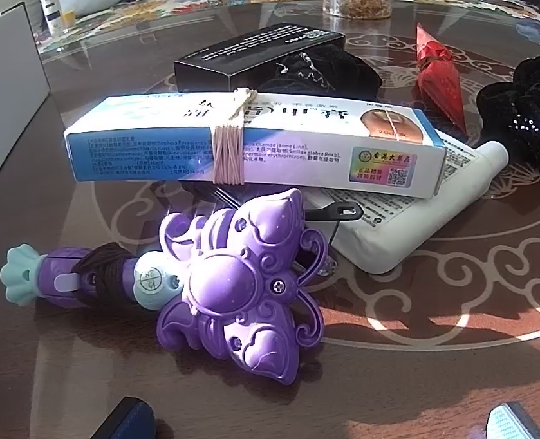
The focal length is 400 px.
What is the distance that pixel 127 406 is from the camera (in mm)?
98

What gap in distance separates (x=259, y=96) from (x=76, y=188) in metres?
0.118

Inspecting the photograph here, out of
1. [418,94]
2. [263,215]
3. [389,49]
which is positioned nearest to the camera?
[263,215]

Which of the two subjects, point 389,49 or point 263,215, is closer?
point 263,215

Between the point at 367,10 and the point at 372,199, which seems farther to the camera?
the point at 367,10

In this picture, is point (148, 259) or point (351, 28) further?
point (351, 28)

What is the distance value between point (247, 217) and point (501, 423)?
93 millimetres

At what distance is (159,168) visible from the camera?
0.141 metres

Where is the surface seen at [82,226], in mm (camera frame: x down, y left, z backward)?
(0, 92, -180)

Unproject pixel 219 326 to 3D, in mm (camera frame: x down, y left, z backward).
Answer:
(30, 15, -110)

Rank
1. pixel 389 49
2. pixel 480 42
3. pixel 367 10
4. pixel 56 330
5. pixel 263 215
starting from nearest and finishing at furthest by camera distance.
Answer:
pixel 263 215
pixel 56 330
pixel 389 49
pixel 480 42
pixel 367 10

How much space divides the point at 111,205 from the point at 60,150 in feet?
0.308

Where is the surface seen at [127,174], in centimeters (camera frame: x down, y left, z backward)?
(-1.8, 5.4, -14.3)

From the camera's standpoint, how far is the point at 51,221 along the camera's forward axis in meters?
0.187

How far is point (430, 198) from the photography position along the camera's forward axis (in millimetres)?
146

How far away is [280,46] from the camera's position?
234 millimetres

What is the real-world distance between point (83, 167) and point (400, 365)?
0.135 m

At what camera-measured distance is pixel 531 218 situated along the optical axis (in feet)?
0.519

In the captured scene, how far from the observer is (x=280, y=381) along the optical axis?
0.347ft

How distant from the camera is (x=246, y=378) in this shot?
0.385 ft

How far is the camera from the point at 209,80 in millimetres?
217

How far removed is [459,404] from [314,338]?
0.167 feet

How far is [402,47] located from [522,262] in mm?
256
